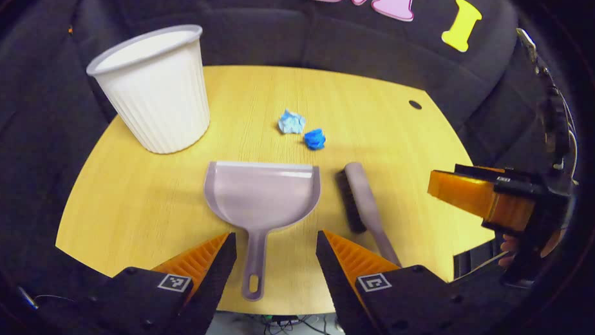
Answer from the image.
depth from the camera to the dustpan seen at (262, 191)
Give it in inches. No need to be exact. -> About 14in.
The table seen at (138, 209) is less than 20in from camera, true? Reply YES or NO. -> YES
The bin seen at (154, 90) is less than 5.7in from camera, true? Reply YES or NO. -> NO
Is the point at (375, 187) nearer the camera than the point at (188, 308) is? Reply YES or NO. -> NO
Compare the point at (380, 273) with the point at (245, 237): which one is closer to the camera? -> The point at (380, 273) is the nearer one.
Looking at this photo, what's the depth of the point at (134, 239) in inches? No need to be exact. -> 11in.
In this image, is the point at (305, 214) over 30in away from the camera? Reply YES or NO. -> NO
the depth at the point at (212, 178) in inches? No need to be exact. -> Approximately 14in.
